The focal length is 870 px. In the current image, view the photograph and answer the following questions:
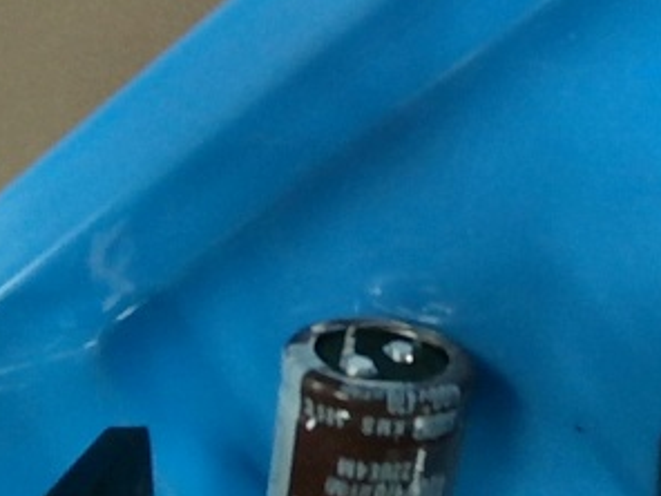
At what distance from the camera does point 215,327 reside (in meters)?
0.166

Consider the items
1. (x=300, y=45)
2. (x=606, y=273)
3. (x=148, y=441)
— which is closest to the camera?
(x=300, y=45)

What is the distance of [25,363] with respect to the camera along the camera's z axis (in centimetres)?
16.2

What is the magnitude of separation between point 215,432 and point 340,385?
4.9 centimetres

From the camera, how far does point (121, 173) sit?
130 millimetres

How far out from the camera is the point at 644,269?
13.4cm

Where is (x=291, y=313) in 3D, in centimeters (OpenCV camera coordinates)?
(-0.6, 1.1, 15.9)

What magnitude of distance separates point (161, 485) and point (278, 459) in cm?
4.4

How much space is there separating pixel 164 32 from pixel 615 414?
10.3 centimetres

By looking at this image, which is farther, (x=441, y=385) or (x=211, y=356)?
(x=211, y=356)

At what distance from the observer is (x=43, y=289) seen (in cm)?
14.6

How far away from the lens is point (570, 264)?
138 millimetres

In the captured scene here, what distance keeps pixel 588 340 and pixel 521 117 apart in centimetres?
3.8

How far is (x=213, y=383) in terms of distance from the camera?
169mm

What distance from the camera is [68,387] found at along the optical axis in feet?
0.554

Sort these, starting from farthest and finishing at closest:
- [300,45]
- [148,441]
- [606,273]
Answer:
[148,441] > [606,273] > [300,45]

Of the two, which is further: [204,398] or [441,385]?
[204,398]

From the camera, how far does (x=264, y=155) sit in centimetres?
13.6

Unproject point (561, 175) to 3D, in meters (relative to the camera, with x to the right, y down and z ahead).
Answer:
(0.037, -0.011, 0.135)

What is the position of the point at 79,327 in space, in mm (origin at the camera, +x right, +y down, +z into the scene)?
(-44, 13, 164)

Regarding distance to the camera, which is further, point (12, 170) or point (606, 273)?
point (12, 170)

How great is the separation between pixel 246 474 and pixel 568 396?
0.063 m

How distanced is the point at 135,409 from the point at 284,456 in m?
0.047
